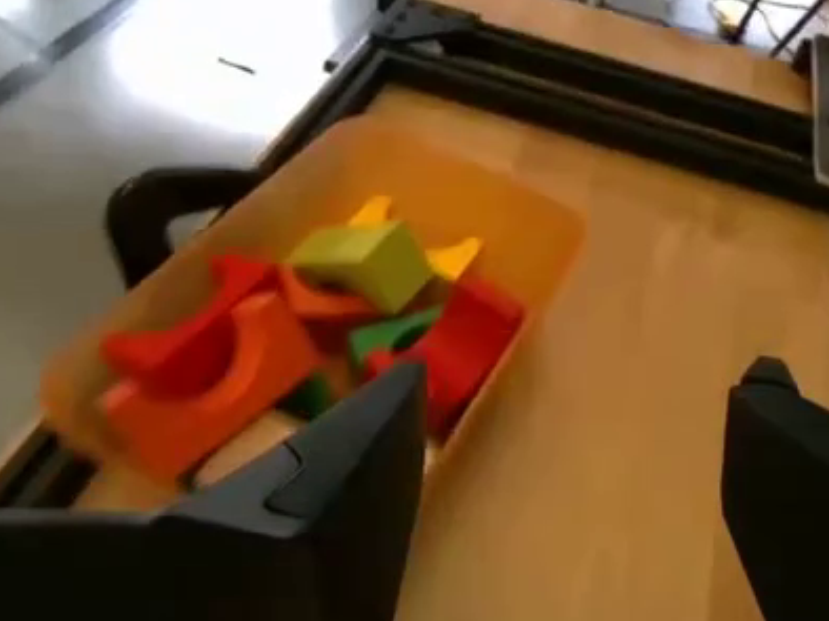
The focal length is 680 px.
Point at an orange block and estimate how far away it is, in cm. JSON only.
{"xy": [171, 430], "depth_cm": 20.3}
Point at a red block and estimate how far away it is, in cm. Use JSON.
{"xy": [175, 358], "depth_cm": 22.4}
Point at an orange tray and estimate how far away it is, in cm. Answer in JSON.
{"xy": [461, 201], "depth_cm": 32.3}
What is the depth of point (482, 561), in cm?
26.1
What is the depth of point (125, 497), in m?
0.248
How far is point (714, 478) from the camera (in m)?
0.295
